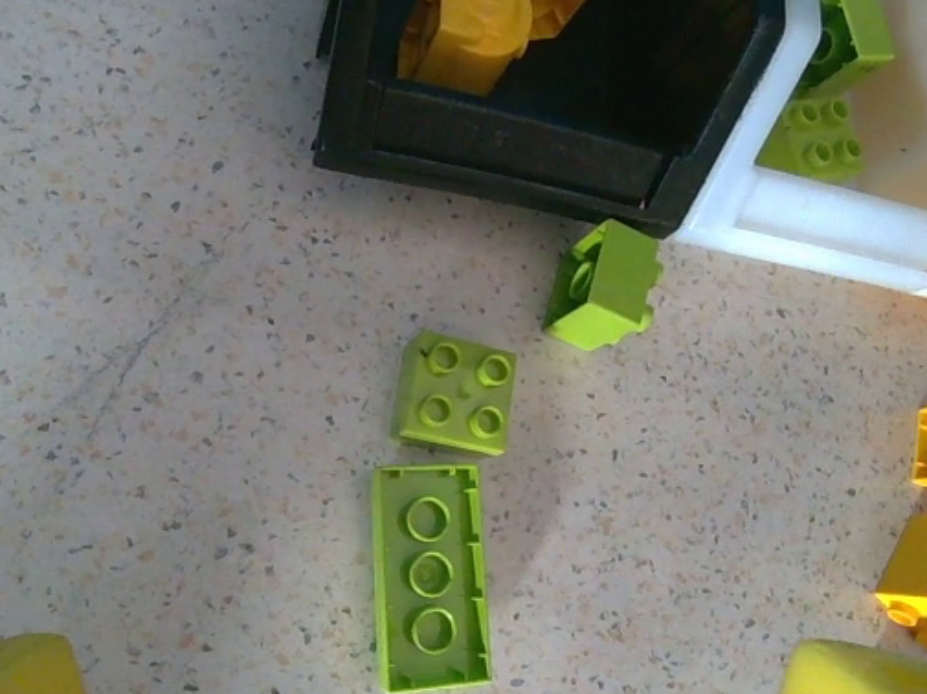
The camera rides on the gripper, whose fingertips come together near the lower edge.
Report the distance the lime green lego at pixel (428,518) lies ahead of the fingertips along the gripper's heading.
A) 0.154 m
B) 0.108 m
B
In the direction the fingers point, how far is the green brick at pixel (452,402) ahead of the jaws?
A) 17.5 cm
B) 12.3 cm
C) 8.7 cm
B
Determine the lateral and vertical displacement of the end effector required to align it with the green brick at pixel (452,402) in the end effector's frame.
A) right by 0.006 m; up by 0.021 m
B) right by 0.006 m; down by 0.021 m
B
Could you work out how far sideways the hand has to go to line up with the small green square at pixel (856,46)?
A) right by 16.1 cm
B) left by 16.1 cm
A
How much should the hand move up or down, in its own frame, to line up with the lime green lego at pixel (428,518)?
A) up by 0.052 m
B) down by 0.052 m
B
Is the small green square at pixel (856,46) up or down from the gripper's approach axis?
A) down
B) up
B
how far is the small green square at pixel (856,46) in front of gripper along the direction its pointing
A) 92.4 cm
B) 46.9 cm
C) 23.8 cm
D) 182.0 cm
C
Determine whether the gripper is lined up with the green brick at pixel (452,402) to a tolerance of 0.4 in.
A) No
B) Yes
A
